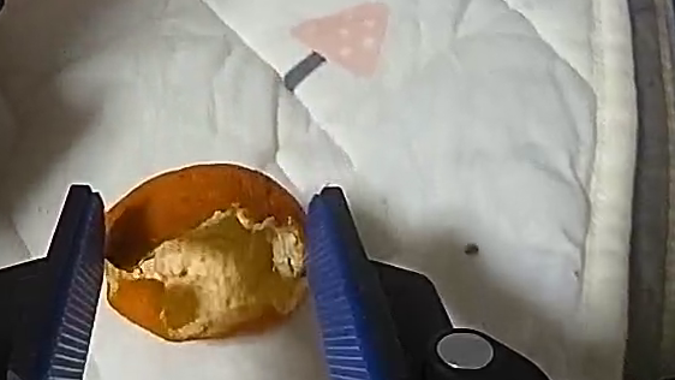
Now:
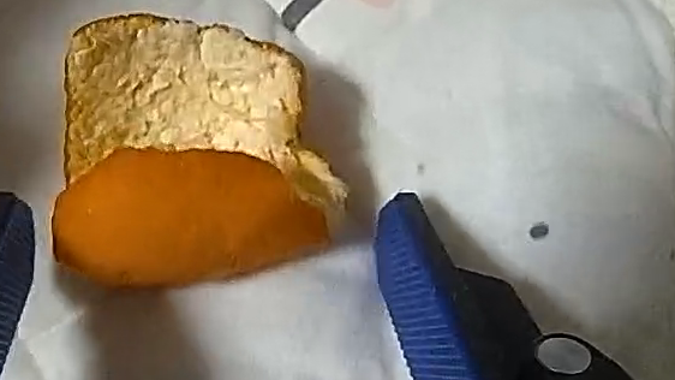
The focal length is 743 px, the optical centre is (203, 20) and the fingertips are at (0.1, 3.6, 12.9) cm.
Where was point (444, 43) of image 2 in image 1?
[410, 107]
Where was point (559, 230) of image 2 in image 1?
[486, 251]
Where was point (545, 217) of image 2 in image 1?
[477, 240]
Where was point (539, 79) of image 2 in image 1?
[482, 138]
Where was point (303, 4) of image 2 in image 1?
[301, 70]
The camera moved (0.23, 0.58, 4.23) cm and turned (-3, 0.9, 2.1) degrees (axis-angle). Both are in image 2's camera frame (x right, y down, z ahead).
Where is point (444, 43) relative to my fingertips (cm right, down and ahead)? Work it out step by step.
Match in image 1: (410, 107)
Lens distortion: small
Without the rotation = (410, 107) rotated by (3, -0.9, -2.1) degrees = (399, 60)
Parallax in x = 399 - 444 = -45 px
Pixels from centre = 399 - 203 = 196 px
Depth = (focal length * move right - pixels from centre * move ahead) / parallax = (743 * 0.23 - 196 * 4.23) / (-45) = (170.89 - 829.08) / (-45) = -658.19 / (-45) = 14.6 cm
Right of the camera: about 4.9 cm
Down from the camera: about 0.5 cm
Offset = (right, down, depth) - fingertips = (4.9, 0.5, 14.6) - (0.1, 3.6, 12.9) = (4.8, -3.1, 1.7) cm
Would closing now pinch that exact spot? no
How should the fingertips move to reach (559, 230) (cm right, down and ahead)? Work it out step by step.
Match in image 1: (486, 251)
Lens distortion: too large to triangulate
Depth: about 11.0 cm
Right of the camera: about 5.9 cm
Down from the camera: about 3.5 cm
Offset = (right, down, depth) - fingertips = (5.9, 3.5, 11.0) - (0.1, 3.6, 12.9) = (5.8, -0.1, -1.9) cm
Would closing now pinch that exact spot? no
